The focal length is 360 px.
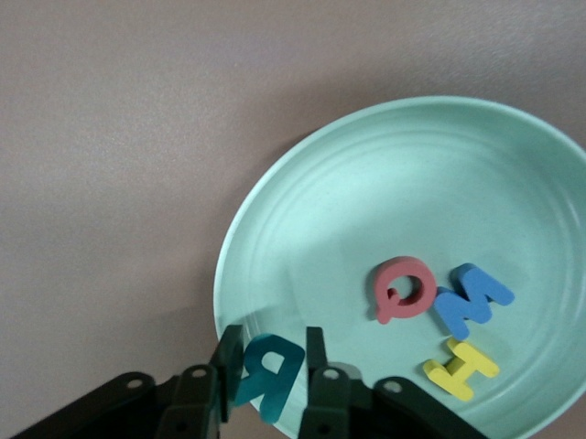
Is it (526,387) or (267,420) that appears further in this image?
(526,387)

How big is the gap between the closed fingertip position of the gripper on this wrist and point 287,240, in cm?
5.9

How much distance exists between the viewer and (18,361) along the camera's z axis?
214 millimetres

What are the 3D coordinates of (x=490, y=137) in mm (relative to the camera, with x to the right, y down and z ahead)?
(90, -40, 162)

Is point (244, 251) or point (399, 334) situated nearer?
point (244, 251)

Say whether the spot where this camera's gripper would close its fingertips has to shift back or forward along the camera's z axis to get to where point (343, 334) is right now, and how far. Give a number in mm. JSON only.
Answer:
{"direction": "forward", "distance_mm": 40}

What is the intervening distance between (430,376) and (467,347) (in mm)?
27

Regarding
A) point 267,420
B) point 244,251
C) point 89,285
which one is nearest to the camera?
point 267,420

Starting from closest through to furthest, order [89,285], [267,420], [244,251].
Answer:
[267,420]
[244,251]
[89,285]

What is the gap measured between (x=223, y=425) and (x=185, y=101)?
0.198 meters

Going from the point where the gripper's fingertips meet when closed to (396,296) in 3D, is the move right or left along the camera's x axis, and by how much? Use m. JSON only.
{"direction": "right", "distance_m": 0.064}

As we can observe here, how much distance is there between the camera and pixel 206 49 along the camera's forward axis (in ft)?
0.550

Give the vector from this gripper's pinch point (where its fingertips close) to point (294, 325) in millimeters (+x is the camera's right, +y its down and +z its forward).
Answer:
(9, -4, 37)

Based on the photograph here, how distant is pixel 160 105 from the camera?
174mm

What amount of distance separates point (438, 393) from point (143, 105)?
23.2 cm

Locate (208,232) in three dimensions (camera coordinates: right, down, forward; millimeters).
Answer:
(-47, 5, 192)

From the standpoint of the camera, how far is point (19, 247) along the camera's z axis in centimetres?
19.5

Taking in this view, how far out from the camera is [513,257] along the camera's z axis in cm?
19.1

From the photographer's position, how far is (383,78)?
0.560 feet

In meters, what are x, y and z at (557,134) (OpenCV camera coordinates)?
(0.110, -0.037, 0.148)

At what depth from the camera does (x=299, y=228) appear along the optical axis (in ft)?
0.613

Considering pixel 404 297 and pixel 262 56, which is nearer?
pixel 262 56

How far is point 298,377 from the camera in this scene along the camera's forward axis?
20.7 centimetres

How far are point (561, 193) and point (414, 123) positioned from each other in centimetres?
7.9

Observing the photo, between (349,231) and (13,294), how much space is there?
0.639 ft

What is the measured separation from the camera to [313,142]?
15.2 cm

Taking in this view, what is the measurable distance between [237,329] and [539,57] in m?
0.190
